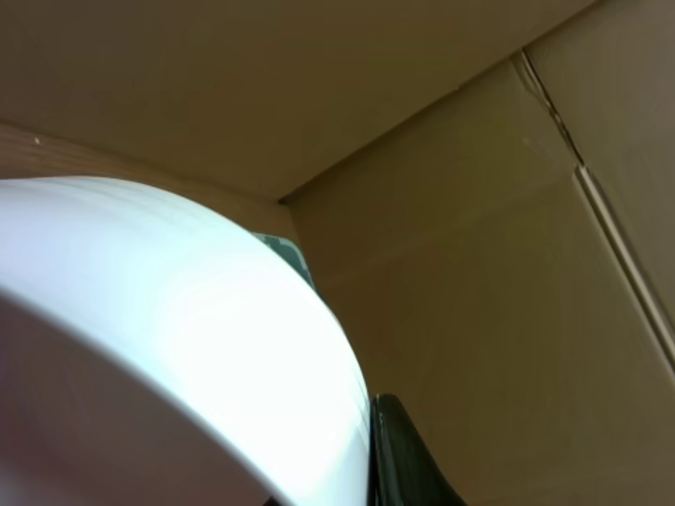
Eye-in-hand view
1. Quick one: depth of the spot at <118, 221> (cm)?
7.9 centimeters
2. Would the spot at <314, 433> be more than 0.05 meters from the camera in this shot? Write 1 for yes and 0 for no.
1
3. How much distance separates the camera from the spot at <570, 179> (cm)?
57.7 centimeters
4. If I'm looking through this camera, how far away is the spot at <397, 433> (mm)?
72 millimeters
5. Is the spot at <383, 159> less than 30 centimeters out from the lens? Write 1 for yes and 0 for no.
0
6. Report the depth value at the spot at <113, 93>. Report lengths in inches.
18.4 inches
